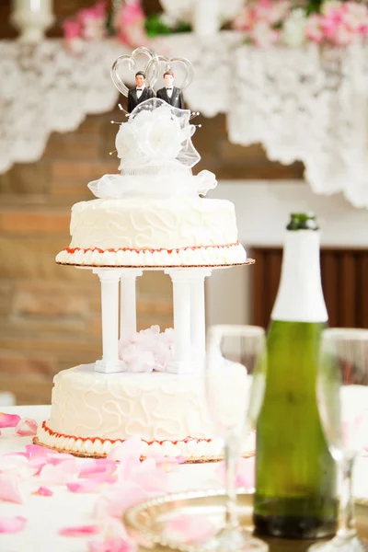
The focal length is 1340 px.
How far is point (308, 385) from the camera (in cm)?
128.8
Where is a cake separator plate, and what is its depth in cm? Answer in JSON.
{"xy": [157, 268], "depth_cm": 167.0}
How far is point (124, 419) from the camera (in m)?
1.706
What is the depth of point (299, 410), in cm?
128.7
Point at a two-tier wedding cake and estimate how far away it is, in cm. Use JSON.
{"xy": [120, 255], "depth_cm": 168.7}
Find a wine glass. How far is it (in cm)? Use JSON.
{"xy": [235, 412], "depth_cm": 123.8}
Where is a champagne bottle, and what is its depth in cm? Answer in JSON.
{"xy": [295, 401], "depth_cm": 129.1}
